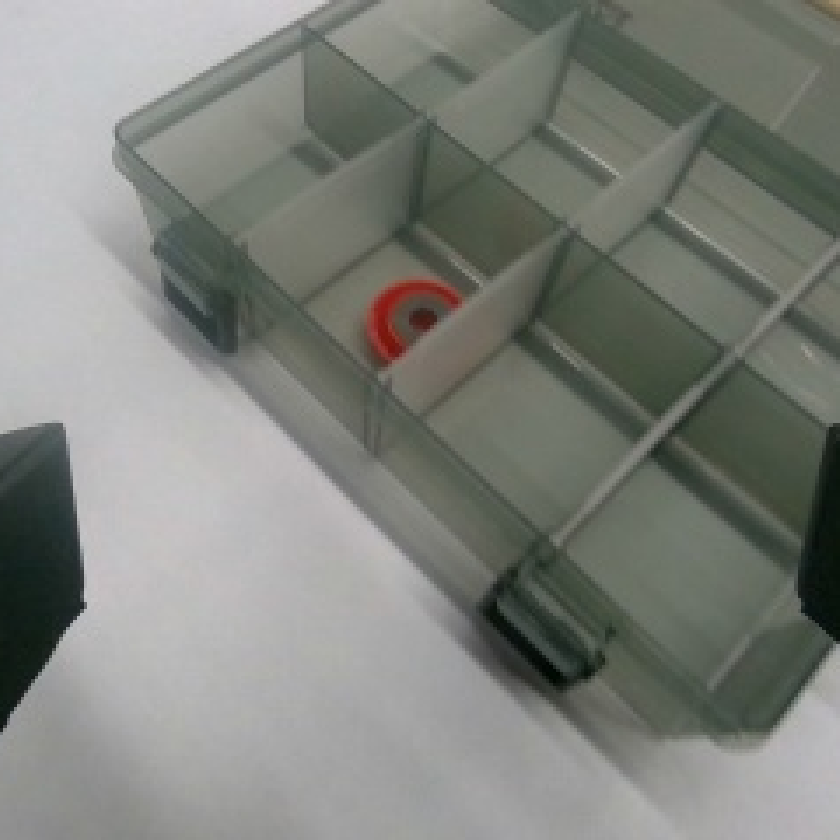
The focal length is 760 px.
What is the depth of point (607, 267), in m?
0.180
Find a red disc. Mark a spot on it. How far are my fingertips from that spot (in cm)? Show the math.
Where the fingertips would meet: at (426, 463), depth ≈ 11.2 cm
Red disc: at (414, 302), depth ≈ 20.8 cm
Forward = object depth - fingertip depth = 20.8 - 11.2 = 9.6 cm
Right of the fingertips ≈ 0.4 cm
Down from the fingertips ≈ -3.8 cm
Distance = √(forward² + right² + down²) = √(9.6² + 0.4² + (-3.8)²) = 10.3 cm
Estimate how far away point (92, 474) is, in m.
0.194
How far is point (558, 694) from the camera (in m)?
0.175
